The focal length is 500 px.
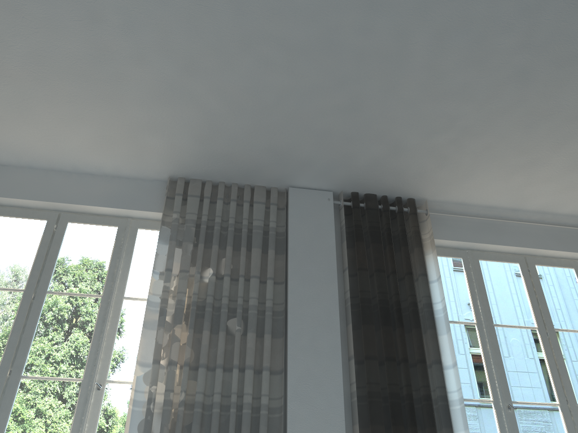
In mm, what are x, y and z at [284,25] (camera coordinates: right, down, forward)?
(-28, -1157, 2924)

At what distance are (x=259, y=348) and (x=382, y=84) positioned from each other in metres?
1.97

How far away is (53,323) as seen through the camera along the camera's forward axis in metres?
3.47

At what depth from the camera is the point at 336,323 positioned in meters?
3.57

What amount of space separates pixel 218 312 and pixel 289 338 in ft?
1.78

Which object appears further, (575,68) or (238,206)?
(238,206)

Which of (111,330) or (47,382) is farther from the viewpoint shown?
(111,330)

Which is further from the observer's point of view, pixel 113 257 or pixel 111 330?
pixel 113 257

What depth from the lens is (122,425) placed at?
319cm

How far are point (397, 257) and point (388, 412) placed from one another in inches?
49.1

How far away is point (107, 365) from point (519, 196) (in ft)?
11.6

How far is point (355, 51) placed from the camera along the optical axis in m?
3.07

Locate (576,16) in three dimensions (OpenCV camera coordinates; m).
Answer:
(1.65, -1.18, 2.87)

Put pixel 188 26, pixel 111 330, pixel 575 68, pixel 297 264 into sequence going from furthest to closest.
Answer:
pixel 297 264, pixel 111 330, pixel 575 68, pixel 188 26

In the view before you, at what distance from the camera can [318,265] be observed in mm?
3811

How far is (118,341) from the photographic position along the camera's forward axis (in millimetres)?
3474

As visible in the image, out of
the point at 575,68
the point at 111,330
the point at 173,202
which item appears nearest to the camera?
the point at 575,68

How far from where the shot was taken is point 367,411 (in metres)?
3.34

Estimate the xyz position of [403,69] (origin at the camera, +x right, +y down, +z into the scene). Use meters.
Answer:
(0.73, -0.98, 3.19)

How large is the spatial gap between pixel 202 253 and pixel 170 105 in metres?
1.10

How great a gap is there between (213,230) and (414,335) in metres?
1.71

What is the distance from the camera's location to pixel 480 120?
3.56m

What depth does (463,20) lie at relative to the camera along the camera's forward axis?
2892 mm
